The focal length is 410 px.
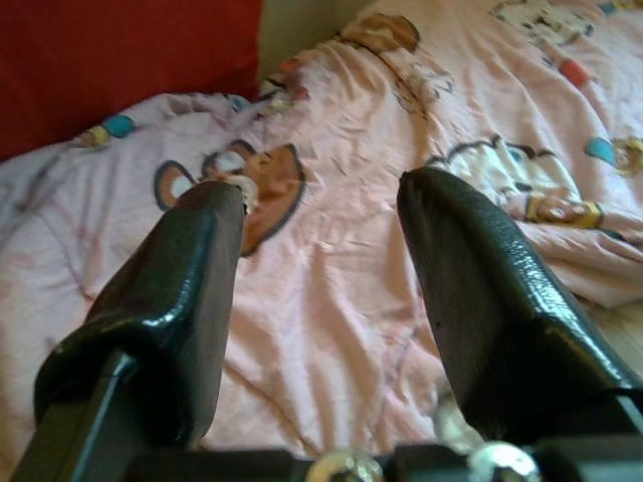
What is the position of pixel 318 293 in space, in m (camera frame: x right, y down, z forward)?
(0.001, 0.054, 0.385)

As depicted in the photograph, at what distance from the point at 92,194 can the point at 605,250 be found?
1.735 ft

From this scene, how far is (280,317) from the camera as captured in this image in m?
0.357

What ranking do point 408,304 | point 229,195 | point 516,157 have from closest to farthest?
point 229,195, point 408,304, point 516,157

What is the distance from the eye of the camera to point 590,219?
16.43 inches

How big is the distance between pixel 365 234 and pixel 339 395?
16.6 centimetres

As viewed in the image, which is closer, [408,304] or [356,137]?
[408,304]

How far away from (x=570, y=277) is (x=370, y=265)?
0.643ft

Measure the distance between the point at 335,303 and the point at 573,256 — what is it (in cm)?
24.1

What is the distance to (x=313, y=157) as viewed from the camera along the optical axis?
0.540 metres

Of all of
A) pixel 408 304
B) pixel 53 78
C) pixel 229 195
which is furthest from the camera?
pixel 53 78

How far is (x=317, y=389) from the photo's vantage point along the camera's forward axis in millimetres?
327

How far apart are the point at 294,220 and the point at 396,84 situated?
327mm

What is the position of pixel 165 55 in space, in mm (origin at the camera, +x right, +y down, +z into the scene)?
(-212, -253, 556)

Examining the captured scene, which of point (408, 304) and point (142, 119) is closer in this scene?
point (408, 304)

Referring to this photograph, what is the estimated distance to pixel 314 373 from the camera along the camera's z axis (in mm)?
334

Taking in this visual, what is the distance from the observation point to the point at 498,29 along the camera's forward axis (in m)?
0.775

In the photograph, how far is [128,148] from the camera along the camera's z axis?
501 mm

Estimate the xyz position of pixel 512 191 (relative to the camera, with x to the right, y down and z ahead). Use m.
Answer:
(0.239, -0.057, 0.489)

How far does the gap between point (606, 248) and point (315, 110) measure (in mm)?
413

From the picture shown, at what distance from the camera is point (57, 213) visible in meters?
0.406

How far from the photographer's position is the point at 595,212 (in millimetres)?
420

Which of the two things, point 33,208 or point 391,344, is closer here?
point 391,344
